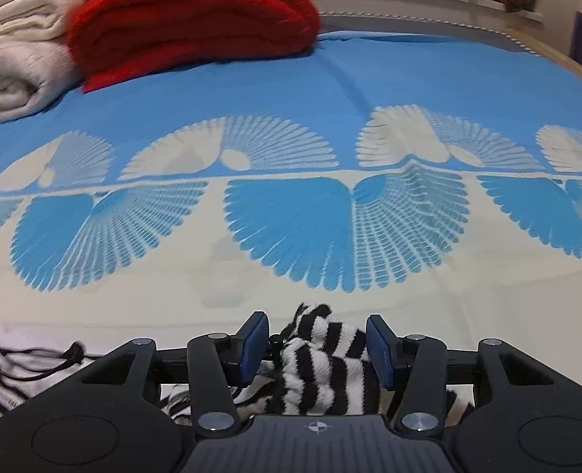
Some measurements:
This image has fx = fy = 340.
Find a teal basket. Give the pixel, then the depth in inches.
I can't tell, because I don't see any teal basket.

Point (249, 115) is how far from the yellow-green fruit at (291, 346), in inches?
I can't spot any yellow-green fruit.

